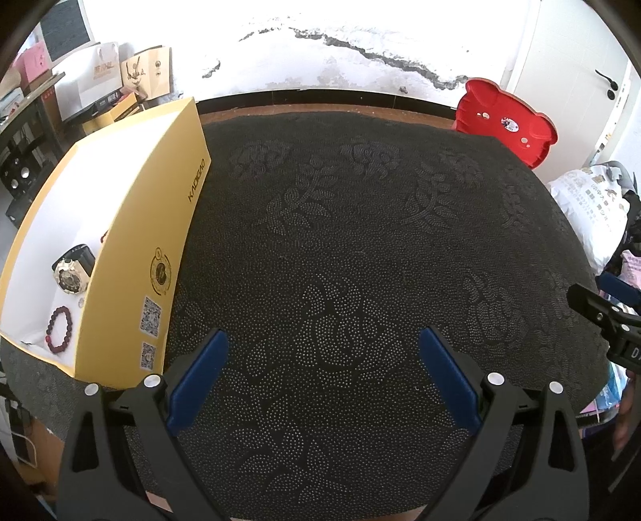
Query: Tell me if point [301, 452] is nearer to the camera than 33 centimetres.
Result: Yes
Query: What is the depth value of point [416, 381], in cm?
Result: 18.0 centimetres
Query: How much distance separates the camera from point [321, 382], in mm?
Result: 179 millimetres
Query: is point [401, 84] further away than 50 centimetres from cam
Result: Yes
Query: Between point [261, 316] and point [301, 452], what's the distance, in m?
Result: 0.121 metres
